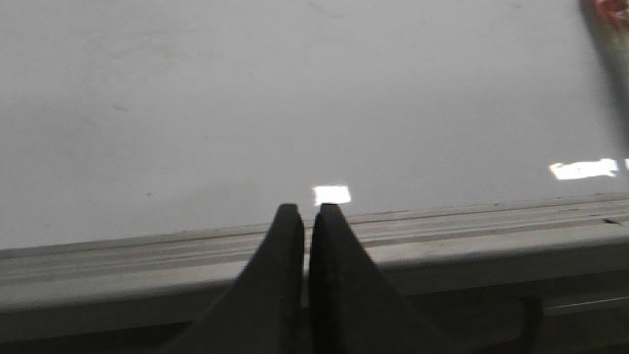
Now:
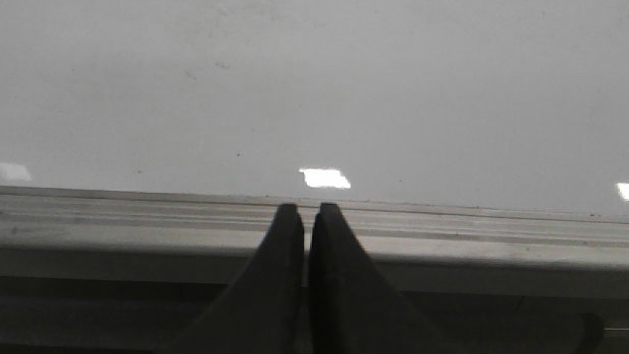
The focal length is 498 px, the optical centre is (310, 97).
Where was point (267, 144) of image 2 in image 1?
[176, 181]
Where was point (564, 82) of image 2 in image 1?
[452, 82]
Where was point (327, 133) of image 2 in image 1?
[236, 161]
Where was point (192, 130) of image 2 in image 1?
[95, 178]
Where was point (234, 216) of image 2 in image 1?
[147, 260]
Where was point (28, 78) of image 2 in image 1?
out of view
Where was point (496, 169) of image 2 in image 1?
[403, 173]
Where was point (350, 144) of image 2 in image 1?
[260, 169]
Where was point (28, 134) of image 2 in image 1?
out of view
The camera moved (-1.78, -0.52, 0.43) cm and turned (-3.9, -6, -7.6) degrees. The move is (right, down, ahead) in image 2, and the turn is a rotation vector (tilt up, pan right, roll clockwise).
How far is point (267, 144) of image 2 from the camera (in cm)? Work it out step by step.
In image 1: (176, 181)
Lens distortion: small
With the camera's turn undone = (176, 181) rotated by (3.9, 6, 7.6) degrees = (224, 131)
Shift in x = 224 - 267 = -43 px
Pixels from centre = 224 - 310 = -86 px
Depth = (focal length * move right - pixels from centre * move ahead) / shift = (498 * (-1.78) - (-86) * 0.43) / (-43) = (-886.44 - (-36.98)) / (-43) = -849.46 / (-43) = 19.8 cm
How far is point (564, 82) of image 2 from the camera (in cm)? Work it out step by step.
In image 1: (452, 82)
Lens distortion: small
With the camera's turn undone = (452, 82) rotated by (3.9, 6, 7.6) degrees = (514, 70)
Shift in x = 514 - 564 = -50 px
Pixels from centre = 514 - 310 = 204 px
Depth = (focal length * move right - pixels from centre * move ahead) / shift = (498 * (-1.78) - 204 * 0.43) / (-50) = (-886.44 - 87.72) / (-50) = -974.16 / (-50) = 19.5 cm
